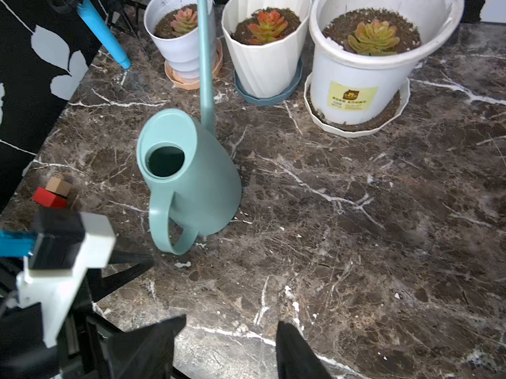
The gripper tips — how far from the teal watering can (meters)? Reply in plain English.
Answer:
The gap is 0.182 metres.
